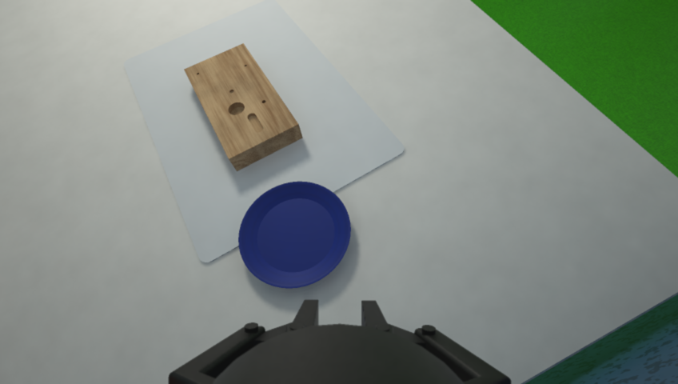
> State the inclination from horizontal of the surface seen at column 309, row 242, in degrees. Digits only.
0
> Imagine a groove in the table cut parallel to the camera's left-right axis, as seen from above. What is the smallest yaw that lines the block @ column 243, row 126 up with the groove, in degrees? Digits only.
60
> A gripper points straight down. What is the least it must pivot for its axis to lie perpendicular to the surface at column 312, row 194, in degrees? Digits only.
27
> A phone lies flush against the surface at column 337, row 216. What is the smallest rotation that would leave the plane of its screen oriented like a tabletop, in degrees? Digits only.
27
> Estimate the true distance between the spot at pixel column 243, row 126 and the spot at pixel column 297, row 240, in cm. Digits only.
19
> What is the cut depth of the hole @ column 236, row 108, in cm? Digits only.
1
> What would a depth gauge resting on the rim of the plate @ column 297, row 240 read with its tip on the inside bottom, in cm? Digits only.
1
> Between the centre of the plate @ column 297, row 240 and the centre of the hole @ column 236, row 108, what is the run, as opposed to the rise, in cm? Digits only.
21
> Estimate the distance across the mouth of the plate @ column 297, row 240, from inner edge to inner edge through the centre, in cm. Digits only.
14
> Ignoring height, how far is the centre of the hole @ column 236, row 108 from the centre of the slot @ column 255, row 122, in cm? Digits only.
4
